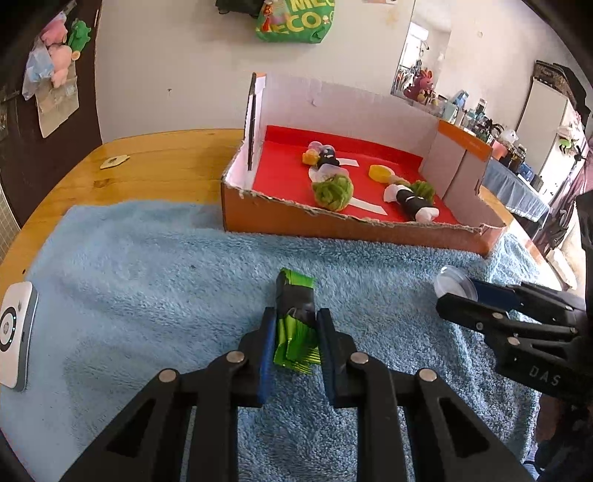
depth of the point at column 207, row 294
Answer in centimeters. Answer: 13.1 cm
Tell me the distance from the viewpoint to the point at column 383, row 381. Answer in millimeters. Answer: 63 mm
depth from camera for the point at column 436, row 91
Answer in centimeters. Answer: 90.6 cm
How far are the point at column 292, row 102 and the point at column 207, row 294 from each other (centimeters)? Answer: 27.0 cm
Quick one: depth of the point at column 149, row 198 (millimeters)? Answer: 195 mm
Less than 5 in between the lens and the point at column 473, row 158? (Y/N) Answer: N
